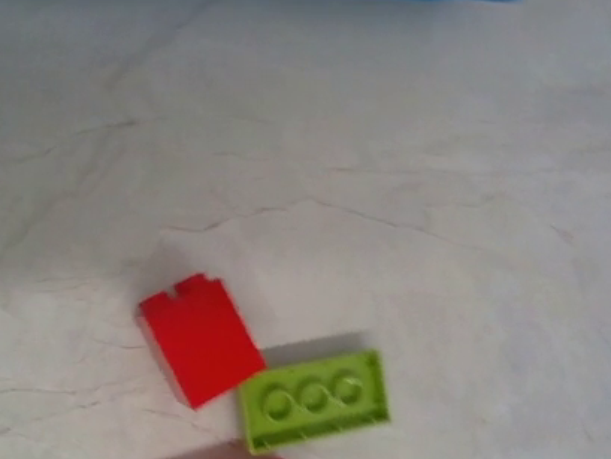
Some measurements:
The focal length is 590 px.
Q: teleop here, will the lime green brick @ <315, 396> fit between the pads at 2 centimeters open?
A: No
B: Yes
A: A
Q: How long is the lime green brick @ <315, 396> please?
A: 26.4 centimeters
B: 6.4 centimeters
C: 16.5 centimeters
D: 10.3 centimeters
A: B
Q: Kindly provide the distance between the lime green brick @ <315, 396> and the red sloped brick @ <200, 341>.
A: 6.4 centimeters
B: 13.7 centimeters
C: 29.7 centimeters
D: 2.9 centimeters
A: A
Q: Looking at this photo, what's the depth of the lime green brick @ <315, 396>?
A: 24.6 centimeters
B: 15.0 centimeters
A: A
